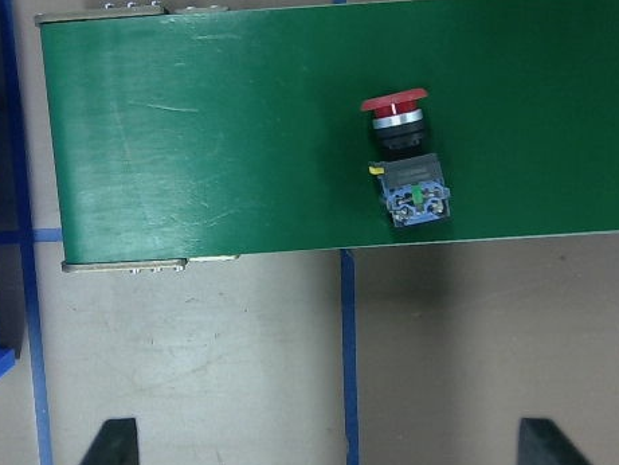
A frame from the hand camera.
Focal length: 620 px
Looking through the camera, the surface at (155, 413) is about forty-nine centimetres away.
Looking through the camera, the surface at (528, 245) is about forty-seven centimetres away.
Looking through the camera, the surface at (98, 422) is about forty-nine centimetres away.
